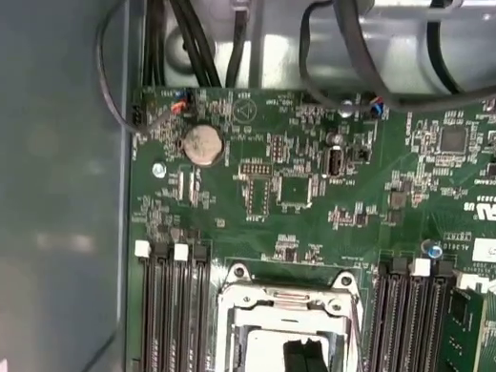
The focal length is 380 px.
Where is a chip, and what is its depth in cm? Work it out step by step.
Location: (454, 136)
Edge pixels: (453, 126), (453, 153)
Span in pixels = 153 - 126 = 27 px
Physical span ~ 1.3 cm
Distance from the camera = focal length * physical span / span in pixels = 380 * 1.3 / 27 = 18.3 cm
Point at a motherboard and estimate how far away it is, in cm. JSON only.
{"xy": [291, 219], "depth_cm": 19.6}
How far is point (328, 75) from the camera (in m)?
0.199
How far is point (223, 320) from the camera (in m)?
0.206
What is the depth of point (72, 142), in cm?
14.7
